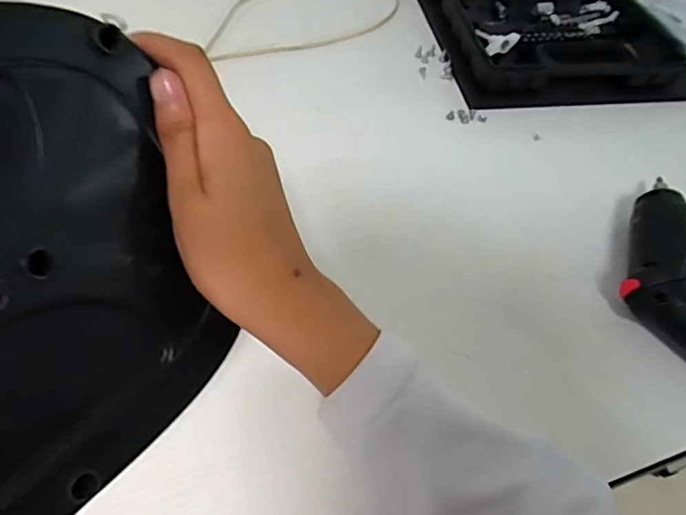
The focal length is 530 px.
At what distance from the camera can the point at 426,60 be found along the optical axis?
528mm

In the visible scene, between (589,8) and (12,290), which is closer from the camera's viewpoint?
(12,290)

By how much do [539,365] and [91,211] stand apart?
11.89 inches

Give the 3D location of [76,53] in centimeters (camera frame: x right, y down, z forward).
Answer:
(-10.5, -8.0, 19.9)

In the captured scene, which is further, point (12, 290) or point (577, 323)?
point (577, 323)

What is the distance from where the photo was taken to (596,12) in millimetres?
573

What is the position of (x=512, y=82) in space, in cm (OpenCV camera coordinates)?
(15.6, -16.2, 48.0)

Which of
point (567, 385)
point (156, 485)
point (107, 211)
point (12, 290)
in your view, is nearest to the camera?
point (12, 290)

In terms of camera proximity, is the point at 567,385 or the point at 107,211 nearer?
the point at 107,211

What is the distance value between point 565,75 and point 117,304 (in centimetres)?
43.3

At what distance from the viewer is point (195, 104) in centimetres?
21.8

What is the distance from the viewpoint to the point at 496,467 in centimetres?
22.2

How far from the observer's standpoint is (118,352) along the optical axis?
0.220 meters

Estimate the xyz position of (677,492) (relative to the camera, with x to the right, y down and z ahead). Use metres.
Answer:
(0.803, 0.563, 1.321)

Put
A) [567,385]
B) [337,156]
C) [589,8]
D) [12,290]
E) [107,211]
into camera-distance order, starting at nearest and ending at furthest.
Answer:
[12,290], [107,211], [567,385], [337,156], [589,8]

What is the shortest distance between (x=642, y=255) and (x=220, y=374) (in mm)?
289

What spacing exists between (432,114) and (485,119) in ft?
0.160

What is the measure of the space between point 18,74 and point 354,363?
16.9 cm

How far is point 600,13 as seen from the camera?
571 millimetres

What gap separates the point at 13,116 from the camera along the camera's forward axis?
0.612 feet

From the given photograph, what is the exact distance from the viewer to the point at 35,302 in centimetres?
19.6

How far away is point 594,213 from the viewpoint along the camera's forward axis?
1.421 ft

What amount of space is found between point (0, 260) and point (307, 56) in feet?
1.339
